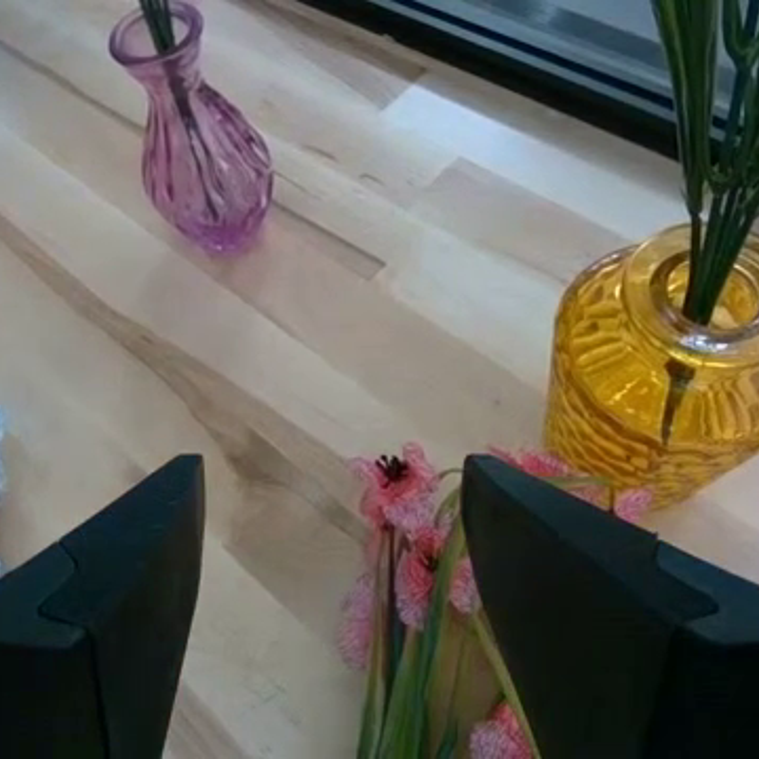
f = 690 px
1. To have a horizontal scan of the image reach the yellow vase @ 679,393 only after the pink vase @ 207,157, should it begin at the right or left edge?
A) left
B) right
A
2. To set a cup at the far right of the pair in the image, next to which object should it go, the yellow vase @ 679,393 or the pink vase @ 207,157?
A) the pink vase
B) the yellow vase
B
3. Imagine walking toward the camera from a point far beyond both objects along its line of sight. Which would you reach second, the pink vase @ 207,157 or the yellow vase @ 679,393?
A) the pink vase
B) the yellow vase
B
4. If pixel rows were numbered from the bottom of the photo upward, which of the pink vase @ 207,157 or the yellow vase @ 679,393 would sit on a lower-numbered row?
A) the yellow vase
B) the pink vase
A
